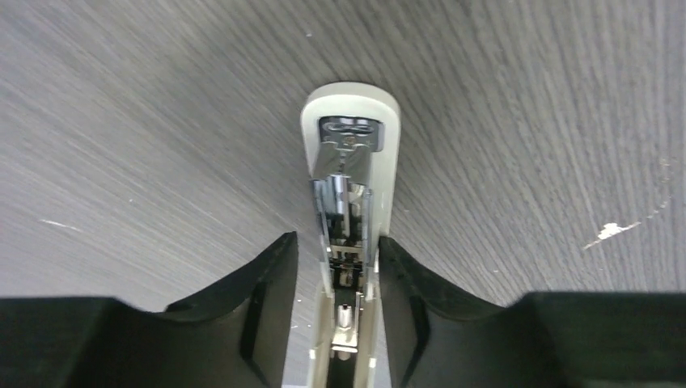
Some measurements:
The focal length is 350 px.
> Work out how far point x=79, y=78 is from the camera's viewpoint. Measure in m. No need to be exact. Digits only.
0.12
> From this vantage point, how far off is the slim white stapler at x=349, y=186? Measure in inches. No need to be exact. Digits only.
4
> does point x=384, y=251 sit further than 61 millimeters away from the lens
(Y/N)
Y
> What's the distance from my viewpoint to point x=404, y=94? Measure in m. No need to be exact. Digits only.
0.10
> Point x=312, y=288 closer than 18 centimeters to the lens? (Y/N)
N
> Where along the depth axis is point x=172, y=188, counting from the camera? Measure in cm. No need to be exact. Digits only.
16
